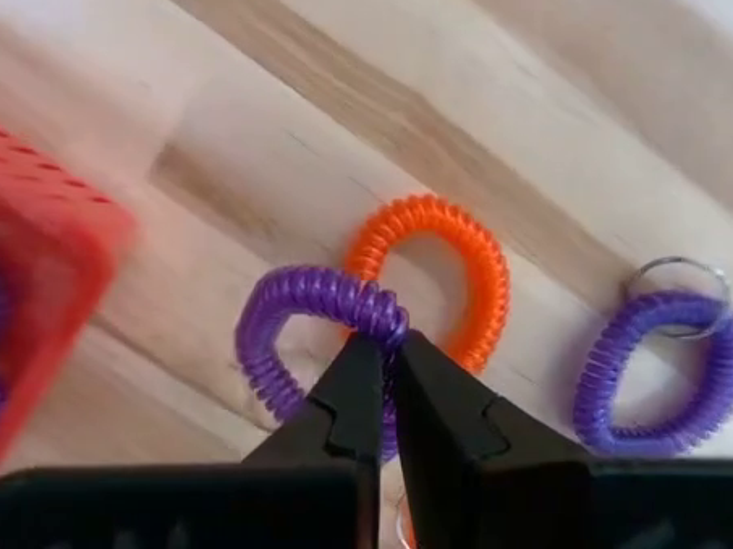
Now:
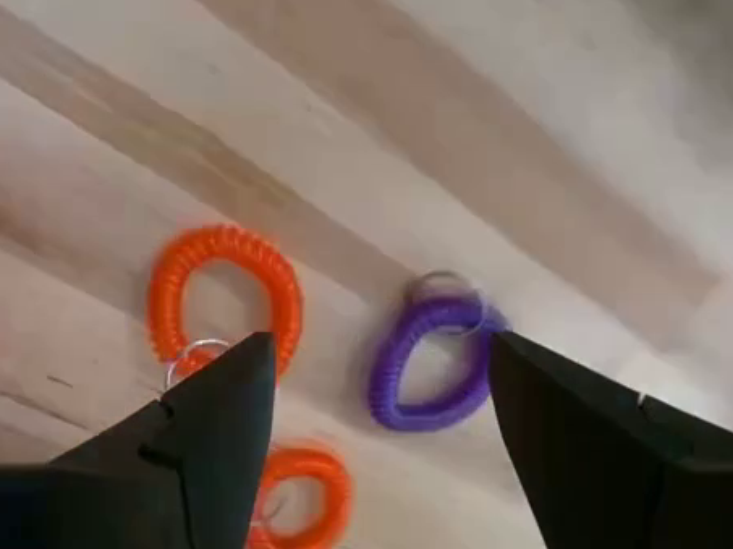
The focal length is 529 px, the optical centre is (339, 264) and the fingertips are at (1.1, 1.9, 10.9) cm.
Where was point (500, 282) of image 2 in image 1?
out of view
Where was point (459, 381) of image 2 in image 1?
[680, 402]
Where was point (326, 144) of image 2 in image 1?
[540, 109]
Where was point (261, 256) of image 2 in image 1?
[462, 231]
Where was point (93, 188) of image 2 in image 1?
[298, 155]
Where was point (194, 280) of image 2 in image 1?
[389, 258]
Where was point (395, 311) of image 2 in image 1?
[609, 306]
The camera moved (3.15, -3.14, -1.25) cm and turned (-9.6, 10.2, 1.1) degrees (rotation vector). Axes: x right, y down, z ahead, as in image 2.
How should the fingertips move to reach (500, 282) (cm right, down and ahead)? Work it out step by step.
Same point in image 1: out of view, so can't triangulate
Depth by eye ≈ 18.0 cm
Right of the camera = (x - centre x) · depth / focal length = (500 - 339) · 18.0 / 529 = 5.5 cm
Down from the camera = (y - centre y) · depth / focal length = (282 - 264) · 18.0 / 529 = 0.6 cm
From the fingertips = (right, down, depth) - fingertips = (5.5, 0.6, 18.0) - (1.1, 1.9, 10.9) = (4.4, -1.3, 7.1) cm
If I closed now, would that point be between the fingertips? no
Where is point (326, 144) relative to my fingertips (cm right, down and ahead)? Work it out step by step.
Same point in image 1: (540, 109)
Lens distortion: small
Without the rotation = (540, 109) rotated by (9.6, -10.2, -1.1) degrees = (443, 14)
Disparity in y = 14 - 144 = -130 px
Pixels from centre = 14 - 264 = -250 px
Depth = (focal length · move down - pixels from centre · move ahead) / disparity = (529 · (-3.14) - (-250) · (-1.25)) / (-130) = (-1661.06 - 312.5) / (-130) = -1973.56 / (-130) = 15.2 cm
Right of the camera = (x - centre x) · depth / focal length = (326 - 339) · 15.2 / 529 = -0.4 cm
Down from the camera = (y - centre y) · depth / focal length = (144 - 264) · 15.2 / 529 = -3.4 cm
From the fingertips = (right, down, depth) - fingertips = (-0.4, -3.4, 15.2) - (1.1, 1.9, 10.9) = (-1.5, -5.3, 4.3) cm
If I closed now, would that point be between the fingertips? no
